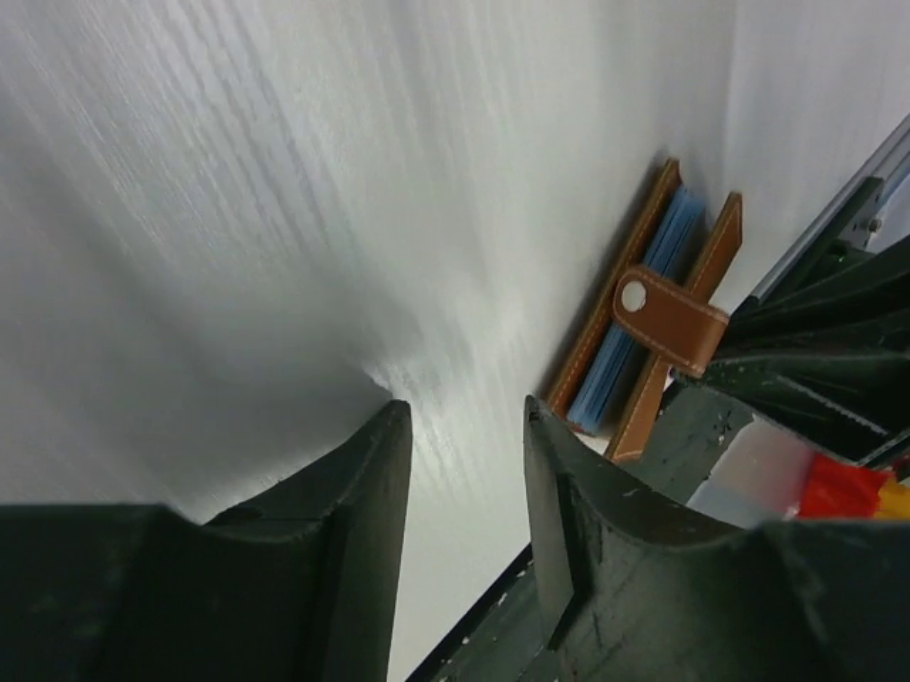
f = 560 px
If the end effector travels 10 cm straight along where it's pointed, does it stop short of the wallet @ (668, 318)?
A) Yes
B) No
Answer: B
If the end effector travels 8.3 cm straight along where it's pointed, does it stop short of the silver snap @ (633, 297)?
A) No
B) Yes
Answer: A
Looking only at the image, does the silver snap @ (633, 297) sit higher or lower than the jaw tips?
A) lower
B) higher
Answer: B
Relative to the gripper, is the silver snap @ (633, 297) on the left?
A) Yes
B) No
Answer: B
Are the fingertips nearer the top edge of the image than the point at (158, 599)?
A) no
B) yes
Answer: B
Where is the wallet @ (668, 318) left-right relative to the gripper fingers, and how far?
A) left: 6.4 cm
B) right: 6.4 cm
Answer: B
